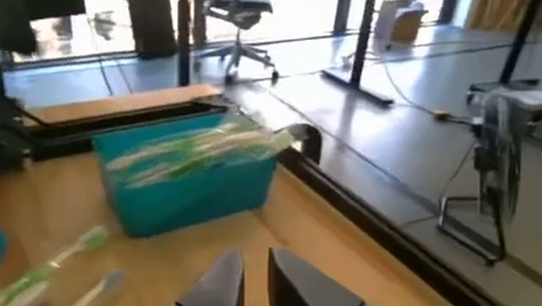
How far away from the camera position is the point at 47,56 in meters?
3.256

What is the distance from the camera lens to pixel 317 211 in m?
0.517

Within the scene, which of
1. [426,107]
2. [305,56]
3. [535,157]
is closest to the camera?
[535,157]

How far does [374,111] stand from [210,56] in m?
1.360

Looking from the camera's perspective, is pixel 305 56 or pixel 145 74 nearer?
pixel 145 74

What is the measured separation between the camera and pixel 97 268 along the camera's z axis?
395 millimetres

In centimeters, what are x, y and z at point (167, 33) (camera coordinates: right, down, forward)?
(-81.3, -92.7, 344.8)

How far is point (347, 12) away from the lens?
431.2 centimetres

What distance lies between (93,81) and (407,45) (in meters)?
2.979

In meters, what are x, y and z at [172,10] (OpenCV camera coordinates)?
(-0.753, -1.081, 3.383)

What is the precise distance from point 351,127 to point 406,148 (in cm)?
35.6

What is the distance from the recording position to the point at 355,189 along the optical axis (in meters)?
2.187

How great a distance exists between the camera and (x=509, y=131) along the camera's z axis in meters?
1.782

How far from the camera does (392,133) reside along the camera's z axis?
9.178 feet

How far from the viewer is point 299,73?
11.966 ft

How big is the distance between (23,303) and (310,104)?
2.835m

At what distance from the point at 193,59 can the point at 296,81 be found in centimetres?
82.3

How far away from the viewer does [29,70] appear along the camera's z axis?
3.176 meters

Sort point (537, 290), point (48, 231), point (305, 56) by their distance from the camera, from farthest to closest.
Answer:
point (305, 56), point (537, 290), point (48, 231)

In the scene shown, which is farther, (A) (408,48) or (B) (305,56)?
(A) (408,48)

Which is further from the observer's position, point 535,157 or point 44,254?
point 535,157

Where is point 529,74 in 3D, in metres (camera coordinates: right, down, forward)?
(1.889, -0.570, 3.553)

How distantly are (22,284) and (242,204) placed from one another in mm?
236
